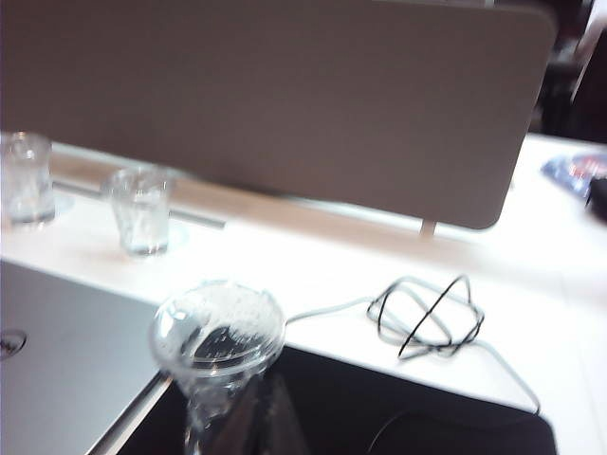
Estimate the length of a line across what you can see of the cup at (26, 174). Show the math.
Actual size: about 14.5 cm
Edges: (24, 131), (29, 224)
Apparent size = sqrt((29 - 24)^2 + (224 - 131)^2) = 93 px
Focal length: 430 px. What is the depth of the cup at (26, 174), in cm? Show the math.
Depth = focal length * actual size / apparent size = 430 * 14.5 / 93 = 67.0 cm
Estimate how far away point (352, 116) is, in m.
0.690
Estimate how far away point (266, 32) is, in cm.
67.8
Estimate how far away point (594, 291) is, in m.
0.617
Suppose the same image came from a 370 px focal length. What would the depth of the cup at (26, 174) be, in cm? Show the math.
Depth = focal length * actual size / apparent size = 370 * 14.5 / 93 = 57.7 cm
